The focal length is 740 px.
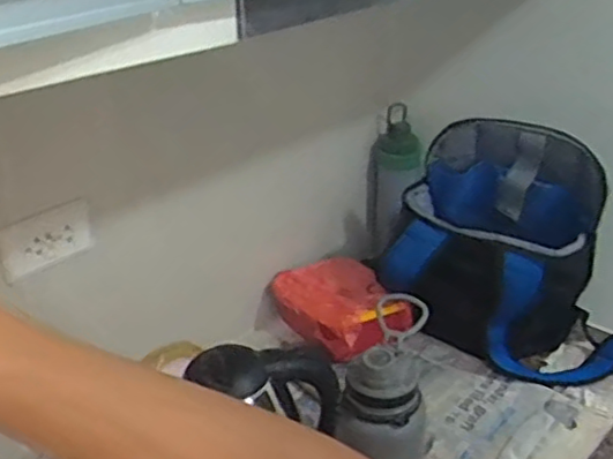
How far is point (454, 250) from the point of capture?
3.337 feet

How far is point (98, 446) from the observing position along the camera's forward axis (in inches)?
13.06

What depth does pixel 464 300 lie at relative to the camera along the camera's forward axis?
106.2cm

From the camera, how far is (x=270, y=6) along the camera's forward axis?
2.031 feet

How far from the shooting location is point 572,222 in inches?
46.14

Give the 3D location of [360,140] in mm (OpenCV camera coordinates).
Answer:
(100, -164, 1360)

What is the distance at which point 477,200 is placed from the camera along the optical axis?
1148 mm

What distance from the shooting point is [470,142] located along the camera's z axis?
1.08 meters

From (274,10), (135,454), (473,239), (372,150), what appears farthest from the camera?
(372,150)

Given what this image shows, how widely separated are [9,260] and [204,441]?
63.1 centimetres

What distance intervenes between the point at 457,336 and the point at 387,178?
0.36m

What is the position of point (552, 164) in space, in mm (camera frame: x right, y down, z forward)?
(359, -95, 1079)

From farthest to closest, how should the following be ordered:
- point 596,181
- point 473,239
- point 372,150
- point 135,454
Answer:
point 372,150, point 596,181, point 473,239, point 135,454

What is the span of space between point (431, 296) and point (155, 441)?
78.5 cm

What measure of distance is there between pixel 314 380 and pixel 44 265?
36.4cm

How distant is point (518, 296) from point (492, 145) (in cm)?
22.2

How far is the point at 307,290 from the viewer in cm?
121.6

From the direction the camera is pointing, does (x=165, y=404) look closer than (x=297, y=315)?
Yes

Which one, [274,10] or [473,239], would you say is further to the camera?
[473,239]

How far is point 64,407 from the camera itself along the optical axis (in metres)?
0.33

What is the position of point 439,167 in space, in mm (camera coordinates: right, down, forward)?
(203, -94, 1129)

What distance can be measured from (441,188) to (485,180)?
0.07m

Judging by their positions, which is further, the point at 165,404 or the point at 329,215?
the point at 329,215
